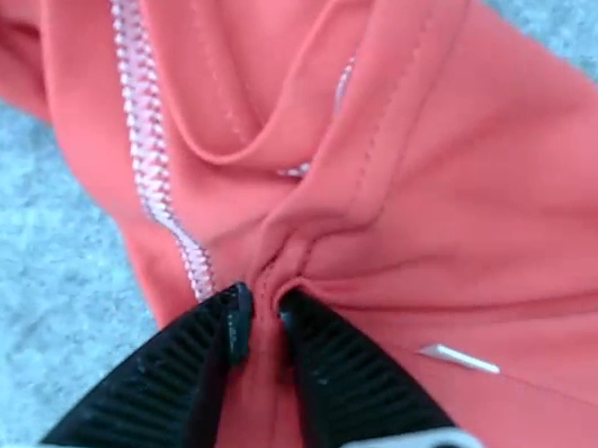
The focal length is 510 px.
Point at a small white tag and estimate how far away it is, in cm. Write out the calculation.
Pixel: (442, 351)
Edge pixels: (423, 347), (499, 368)
Apparent size = sqrt((499 - 423)^2 + (368 - 347)^2) = 79 px
Real size ≈ 2.2 cm
Depth = focal length * real size / apparent size = 510 * 2.2 / 79 = 14.2 cm
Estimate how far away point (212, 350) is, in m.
0.104
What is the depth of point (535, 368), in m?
0.141
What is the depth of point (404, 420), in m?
0.085
